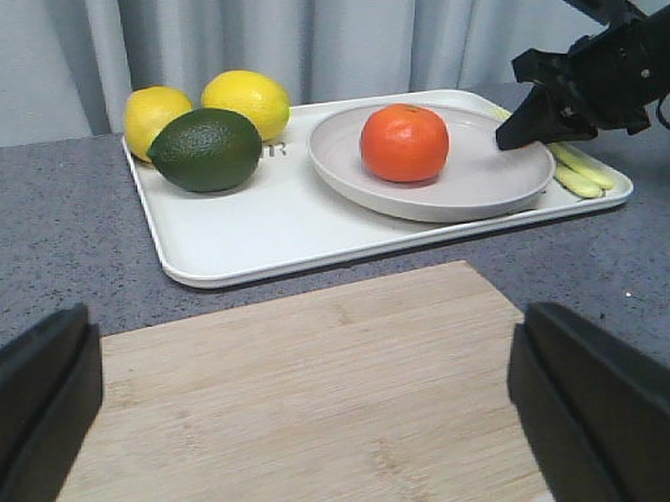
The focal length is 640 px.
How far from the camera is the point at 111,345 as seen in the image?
1.092 ft

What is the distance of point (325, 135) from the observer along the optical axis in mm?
574

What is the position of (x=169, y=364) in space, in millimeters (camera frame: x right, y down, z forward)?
(-83, 56, 324)

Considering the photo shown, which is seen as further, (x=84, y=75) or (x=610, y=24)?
(x=84, y=75)

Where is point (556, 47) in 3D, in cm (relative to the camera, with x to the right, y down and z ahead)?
(27.8, -25.6, 80.6)

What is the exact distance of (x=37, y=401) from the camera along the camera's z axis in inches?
3.32

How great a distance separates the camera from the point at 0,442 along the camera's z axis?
0.076 metres

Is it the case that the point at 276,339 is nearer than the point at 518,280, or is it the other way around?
the point at 276,339

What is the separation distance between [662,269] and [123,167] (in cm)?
41.8

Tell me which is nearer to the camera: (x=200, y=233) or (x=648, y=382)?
(x=648, y=382)

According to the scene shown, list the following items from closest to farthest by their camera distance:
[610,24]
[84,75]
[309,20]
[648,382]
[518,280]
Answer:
[648,382] < [518,280] < [610,24] < [84,75] < [309,20]

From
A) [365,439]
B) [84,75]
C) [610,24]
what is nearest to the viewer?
[365,439]

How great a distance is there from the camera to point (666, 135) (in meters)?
0.649

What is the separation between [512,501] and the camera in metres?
0.271

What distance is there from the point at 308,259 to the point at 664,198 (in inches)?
12.25

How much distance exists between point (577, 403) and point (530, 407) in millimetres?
14

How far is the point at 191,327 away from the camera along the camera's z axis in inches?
13.70

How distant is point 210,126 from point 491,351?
0.258 metres

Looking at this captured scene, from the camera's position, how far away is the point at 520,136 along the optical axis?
1.791 ft

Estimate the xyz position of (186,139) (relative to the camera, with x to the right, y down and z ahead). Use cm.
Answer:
(-11.0, -8.2, 46.4)

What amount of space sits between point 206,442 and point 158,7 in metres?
0.448

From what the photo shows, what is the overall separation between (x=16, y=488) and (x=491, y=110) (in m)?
0.638

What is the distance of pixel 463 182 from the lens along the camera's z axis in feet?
1.755
